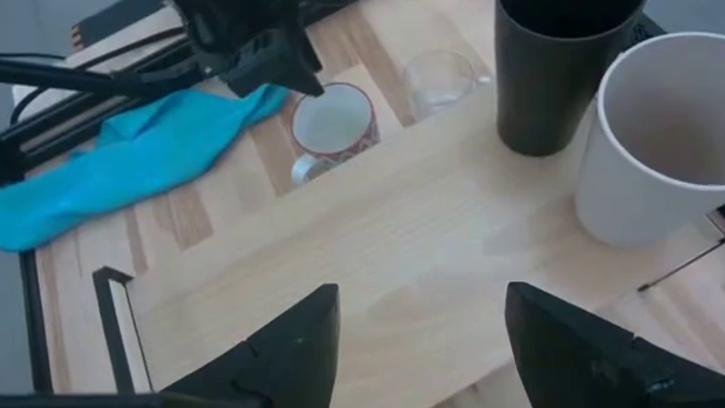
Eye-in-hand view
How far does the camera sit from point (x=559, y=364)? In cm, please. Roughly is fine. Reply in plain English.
Seen from the camera, point (x=559, y=364) lies at a depth of 8 centimetres.
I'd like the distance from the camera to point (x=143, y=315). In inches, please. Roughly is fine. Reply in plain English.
Relative to the camera, point (x=143, y=315) sits at a depth of 14 inches.
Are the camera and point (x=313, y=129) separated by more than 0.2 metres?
Yes
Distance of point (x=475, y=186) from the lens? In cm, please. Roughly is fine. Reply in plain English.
Point (x=475, y=186) sits 34 centimetres from the camera.
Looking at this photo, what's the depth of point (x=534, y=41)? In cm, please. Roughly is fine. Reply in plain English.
Relative to the camera, point (x=534, y=41) sits at a depth of 23 centimetres.
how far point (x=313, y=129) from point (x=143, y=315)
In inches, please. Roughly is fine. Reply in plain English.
The vector from point (x=313, y=129) to point (x=143, y=315) has a length of 9 inches.
